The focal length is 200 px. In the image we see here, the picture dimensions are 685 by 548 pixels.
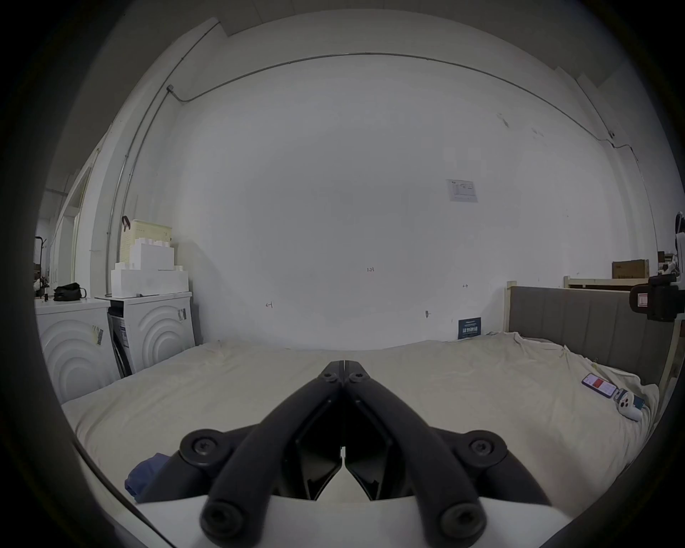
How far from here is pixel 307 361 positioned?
92.7 centimetres

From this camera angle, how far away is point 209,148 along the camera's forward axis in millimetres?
1294

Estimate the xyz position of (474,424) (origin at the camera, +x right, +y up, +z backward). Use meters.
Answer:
(0.352, -0.402, -0.365)

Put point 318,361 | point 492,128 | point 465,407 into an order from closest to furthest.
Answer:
point 465,407 → point 318,361 → point 492,128

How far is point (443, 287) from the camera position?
1.133m

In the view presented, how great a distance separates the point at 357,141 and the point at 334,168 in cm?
26.6

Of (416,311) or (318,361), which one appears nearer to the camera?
(318,361)

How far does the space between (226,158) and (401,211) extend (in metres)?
1.414

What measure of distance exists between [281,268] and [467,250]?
1.178 m

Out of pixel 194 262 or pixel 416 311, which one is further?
pixel 194 262

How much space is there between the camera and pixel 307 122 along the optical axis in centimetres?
121.9

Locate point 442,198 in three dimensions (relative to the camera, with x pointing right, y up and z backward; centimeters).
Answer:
(64.0, 48.8, -114.0)

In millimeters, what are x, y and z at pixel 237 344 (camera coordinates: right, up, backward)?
(-663, -440, -1109)

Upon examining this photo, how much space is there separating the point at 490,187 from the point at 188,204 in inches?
92.41

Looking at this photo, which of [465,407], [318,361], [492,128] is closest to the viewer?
[465,407]

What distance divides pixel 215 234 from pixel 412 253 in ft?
4.453

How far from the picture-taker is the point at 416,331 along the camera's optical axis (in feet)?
3.738

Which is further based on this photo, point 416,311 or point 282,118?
point 282,118

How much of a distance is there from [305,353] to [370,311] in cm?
44.7

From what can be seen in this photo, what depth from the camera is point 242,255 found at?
124.2 centimetres

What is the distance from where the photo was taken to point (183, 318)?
41.31 inches

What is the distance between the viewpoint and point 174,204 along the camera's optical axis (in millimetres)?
1314

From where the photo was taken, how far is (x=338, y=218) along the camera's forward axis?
1.192m
